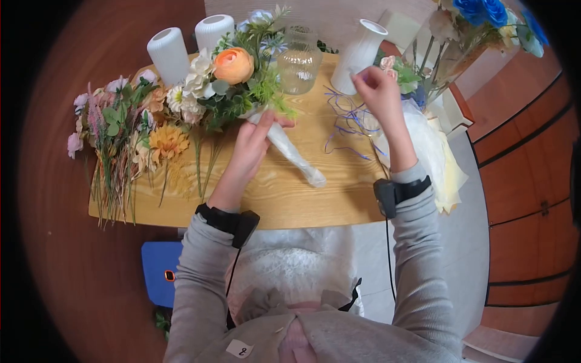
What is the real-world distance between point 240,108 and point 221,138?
19.4cm

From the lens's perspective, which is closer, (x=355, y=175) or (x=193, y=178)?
(x=193, y=178)

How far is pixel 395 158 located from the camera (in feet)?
0.91

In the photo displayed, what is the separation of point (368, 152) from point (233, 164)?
328 millimetres

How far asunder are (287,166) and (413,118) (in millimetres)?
401

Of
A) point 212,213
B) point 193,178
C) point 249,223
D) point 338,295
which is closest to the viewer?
point 212,213

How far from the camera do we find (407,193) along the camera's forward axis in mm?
273

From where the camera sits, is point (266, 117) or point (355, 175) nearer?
point (266, 117)

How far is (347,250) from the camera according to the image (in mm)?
525

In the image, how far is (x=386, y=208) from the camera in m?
0.30

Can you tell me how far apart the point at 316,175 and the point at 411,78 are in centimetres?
36.7

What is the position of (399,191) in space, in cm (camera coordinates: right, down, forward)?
(16.5, 1.4, 28.3)

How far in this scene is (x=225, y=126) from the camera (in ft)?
1.26

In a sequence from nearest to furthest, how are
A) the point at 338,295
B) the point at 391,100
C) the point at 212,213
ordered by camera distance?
the point at 391,100 → the point at 212,213 → the point at 338,295

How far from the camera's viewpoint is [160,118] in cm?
34.1

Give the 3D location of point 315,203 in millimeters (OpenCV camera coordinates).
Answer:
(27, 43, 389)

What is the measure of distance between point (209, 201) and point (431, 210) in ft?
1.25

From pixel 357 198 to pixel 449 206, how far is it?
35.0 centimetres

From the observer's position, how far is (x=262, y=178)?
14.98 inches

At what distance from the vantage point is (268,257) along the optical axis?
494 millimetres

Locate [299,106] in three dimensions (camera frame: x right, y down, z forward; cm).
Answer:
(-0.7, -20.0, 45.8)

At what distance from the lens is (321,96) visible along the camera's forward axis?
485 mm

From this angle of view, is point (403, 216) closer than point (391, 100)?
No
